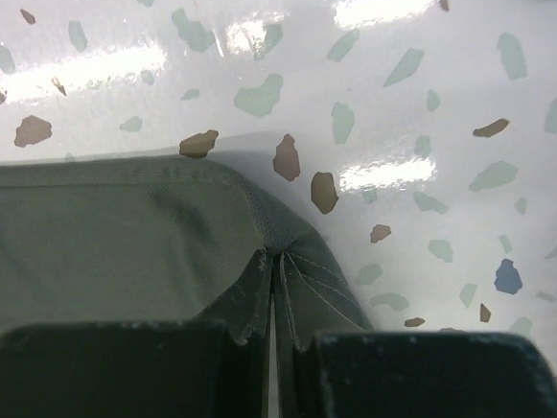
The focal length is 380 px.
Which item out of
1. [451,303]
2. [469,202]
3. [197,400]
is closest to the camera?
[197,400]

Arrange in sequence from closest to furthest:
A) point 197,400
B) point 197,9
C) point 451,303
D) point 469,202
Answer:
point 197,400 < point 197,9 < point 469,202 < point 451,303

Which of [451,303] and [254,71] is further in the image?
[451,303]

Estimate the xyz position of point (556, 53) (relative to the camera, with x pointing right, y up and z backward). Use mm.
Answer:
(108, 61, -146)

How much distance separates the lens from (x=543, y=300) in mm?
191

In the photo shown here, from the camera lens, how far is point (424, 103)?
156 millimetres

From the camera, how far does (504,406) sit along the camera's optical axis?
1.16 inches

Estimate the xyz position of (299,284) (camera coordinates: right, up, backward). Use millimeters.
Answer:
(6, -21, -106)

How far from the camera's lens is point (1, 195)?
183mm

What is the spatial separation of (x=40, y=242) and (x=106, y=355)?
0.194 metres

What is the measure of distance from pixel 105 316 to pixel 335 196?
14.7cm

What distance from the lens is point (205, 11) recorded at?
14.7cm

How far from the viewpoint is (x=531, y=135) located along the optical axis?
15.9 cm

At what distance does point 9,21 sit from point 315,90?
128 millimetres

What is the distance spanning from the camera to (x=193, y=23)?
0.489ft

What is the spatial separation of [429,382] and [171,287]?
0.610ft

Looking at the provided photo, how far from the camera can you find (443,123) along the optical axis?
6.26 inches

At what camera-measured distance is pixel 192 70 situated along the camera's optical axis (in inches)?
6.14

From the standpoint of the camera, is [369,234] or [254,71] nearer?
[254,71]

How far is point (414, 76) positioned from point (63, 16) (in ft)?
0.470

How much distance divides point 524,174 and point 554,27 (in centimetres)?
5.8

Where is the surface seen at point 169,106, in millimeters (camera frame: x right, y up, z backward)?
(-47, 44, -162)
